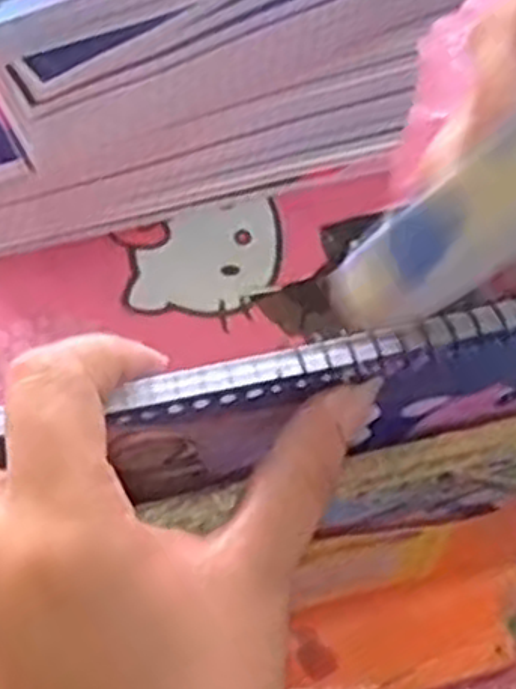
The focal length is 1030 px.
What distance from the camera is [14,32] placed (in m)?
0.343

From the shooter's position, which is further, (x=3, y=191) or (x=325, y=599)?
(x=3, y=191)

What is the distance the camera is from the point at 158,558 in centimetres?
21.1

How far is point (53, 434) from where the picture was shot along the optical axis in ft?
0.683

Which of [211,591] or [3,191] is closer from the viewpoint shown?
[211,591]

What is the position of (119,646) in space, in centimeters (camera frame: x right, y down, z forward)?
(-2.7, 5.8, 19.9)

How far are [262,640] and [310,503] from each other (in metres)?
0.035

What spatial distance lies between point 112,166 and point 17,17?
0.289 feet

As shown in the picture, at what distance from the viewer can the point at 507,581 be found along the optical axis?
36.3 cm

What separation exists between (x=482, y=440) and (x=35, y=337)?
0.212 meters

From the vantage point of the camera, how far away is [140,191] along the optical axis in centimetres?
44.0

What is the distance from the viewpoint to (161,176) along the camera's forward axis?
17.26 inches

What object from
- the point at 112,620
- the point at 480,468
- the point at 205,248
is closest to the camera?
the point at 112,620

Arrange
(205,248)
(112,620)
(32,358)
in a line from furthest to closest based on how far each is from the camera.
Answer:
(205,248)
(32,358)
(112,620)

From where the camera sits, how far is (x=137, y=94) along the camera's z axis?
388mm

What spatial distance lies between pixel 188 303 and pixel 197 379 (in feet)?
0.653

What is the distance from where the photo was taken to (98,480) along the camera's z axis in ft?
0.689

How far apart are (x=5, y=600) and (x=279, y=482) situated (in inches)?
2.76

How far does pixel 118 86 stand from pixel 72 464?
8.19 inches

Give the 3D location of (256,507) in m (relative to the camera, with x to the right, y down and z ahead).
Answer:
(0.000, 0.037, 0.236)

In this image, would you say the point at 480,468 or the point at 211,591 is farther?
the point at 480,468

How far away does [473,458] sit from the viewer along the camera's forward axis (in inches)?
11.22

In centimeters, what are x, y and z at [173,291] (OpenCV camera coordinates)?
(-3.6, -2.3, 44.2)
